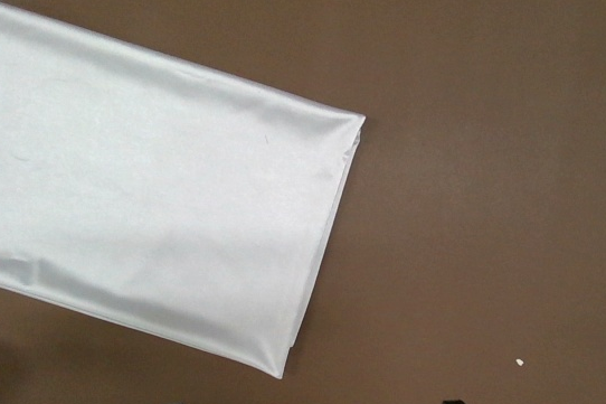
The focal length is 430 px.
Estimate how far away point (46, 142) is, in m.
0.550
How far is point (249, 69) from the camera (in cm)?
54.1
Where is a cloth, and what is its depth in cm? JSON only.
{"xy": [164, 189], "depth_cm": 55.3}
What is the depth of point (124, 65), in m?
0.539
